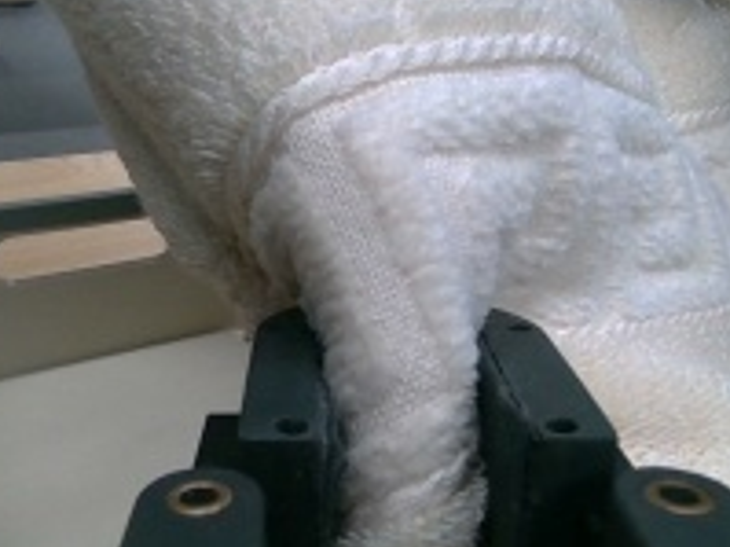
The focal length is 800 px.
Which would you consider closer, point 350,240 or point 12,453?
point 350,240

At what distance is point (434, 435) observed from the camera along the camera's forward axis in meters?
0.088

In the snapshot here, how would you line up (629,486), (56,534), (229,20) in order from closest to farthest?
(629,486) < (229,20) < (56,534)

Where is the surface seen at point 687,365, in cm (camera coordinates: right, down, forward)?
(4.9, 1.4, 12.4)

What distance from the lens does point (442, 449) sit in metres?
0.088

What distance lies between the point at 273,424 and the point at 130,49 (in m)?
0.056

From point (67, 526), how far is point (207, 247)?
22.0 cm

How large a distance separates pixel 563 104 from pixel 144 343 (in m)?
0.303

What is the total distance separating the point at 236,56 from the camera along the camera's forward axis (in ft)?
0.319

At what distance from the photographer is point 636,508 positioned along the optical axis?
69mm

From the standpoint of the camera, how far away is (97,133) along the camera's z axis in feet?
5.360

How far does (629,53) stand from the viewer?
0.137m

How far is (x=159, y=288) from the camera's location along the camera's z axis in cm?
36.7

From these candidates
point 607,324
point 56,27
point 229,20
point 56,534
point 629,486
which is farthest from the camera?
point 56,27

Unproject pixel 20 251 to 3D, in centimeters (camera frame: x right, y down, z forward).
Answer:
(-18.8, -1.2, 42.3)

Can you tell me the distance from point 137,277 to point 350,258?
0.933 ft

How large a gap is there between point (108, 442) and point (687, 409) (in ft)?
0.889

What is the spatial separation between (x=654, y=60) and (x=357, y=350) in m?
0.116

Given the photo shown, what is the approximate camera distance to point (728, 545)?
65mm

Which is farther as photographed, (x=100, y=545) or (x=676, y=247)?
(x=100, y=545)

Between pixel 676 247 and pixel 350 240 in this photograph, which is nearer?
pixel 350 240

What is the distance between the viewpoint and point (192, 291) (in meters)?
0.378

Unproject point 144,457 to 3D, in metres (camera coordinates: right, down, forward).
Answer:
(-0.094, 0.078, 0.330)
